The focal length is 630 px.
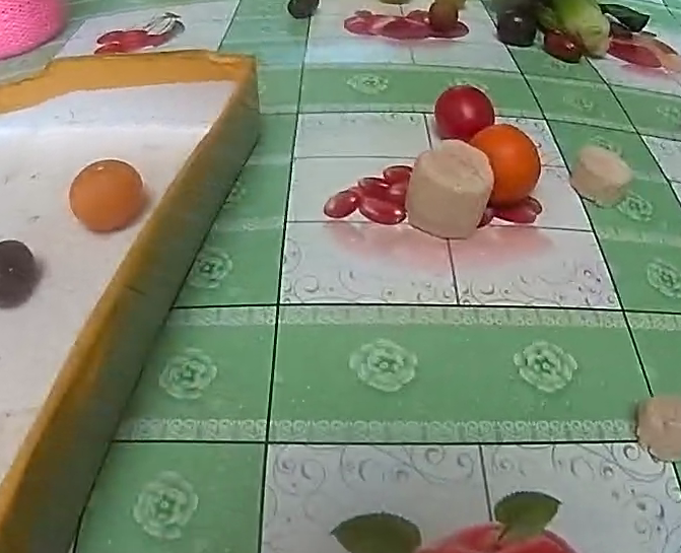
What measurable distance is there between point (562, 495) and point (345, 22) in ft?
1.193

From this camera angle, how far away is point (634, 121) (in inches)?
13.30

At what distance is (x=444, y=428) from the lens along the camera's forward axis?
19.2 centimetres

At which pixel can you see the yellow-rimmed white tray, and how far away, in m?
[210, 184], 0.244 m

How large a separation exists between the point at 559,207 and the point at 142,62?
8.50 inches

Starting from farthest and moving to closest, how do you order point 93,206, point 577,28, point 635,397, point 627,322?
point 577,28
point 93,206
point 627,322
point 635,397

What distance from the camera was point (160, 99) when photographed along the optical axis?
311 mm

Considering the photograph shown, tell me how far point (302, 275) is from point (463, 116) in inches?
4.61

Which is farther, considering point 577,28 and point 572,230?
point 577,28

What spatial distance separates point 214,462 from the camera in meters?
0.184

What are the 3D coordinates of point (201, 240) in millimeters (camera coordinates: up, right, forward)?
(15, -56, 251)

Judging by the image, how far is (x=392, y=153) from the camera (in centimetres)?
30.1

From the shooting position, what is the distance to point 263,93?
0.348 metres

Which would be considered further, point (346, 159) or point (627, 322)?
point (346, 159)

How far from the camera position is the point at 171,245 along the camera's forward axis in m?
0.212

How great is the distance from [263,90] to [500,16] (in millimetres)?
178

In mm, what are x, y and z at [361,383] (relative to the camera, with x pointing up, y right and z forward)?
(-35, 7, 206)

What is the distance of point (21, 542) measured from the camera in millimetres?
129
